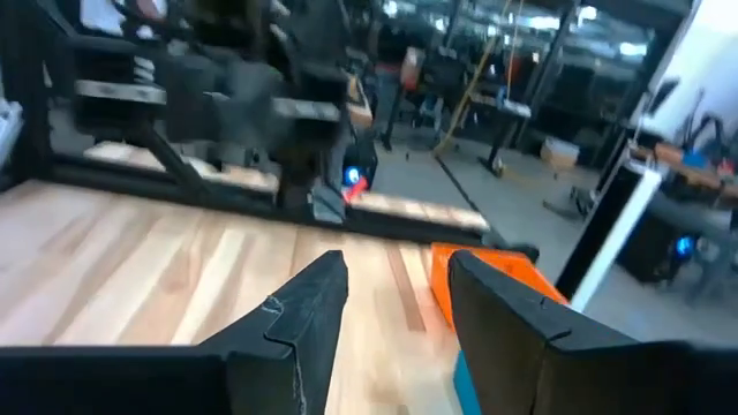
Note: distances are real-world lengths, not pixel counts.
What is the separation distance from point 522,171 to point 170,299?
4780 millimetres

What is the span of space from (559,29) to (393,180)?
2.555 m

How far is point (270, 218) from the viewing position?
0.581 m

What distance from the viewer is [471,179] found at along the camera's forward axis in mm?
3998

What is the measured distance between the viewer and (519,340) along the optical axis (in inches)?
2.66

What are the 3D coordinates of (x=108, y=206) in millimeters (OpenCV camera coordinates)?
(-351, 5, 505)

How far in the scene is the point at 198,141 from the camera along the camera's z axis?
8.64 inches

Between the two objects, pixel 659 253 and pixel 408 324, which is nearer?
pixel 408 324

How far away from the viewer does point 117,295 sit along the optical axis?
37.2cm

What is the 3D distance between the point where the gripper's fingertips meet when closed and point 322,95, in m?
0.209

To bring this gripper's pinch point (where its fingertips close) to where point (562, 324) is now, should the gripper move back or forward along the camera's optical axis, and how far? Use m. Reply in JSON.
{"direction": "back", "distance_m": 0.045}

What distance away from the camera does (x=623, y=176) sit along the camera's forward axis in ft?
5.039

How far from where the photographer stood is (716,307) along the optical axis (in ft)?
8.861

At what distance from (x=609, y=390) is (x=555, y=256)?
3024 millimetres

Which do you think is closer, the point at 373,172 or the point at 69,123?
the point at 69,123

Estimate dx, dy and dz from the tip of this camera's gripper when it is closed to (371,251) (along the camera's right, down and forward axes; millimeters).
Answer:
(-3, 55, 460)

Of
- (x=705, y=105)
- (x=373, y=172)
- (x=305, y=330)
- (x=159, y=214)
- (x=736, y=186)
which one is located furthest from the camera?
(x=705, y=105)

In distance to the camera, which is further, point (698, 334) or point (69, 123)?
point (698, 334)

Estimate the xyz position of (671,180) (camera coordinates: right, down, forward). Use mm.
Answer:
(2362, -178, 2871)

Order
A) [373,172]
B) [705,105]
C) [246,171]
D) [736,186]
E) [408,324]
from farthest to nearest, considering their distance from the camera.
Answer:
[705,105] > [736,186] > [373,172] > [246,171] > [408,324]

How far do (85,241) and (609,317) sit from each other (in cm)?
258.7

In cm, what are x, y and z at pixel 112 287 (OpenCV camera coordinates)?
(-26.0, 8.6, 38.0)

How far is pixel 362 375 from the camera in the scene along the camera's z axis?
0.358m

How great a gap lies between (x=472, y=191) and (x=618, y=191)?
204.1 centimetres

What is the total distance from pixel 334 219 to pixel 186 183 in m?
0.227

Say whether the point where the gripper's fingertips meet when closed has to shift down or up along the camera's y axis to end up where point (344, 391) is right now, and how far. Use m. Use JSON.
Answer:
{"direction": "down", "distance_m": 0.151}

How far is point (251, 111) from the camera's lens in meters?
0.255
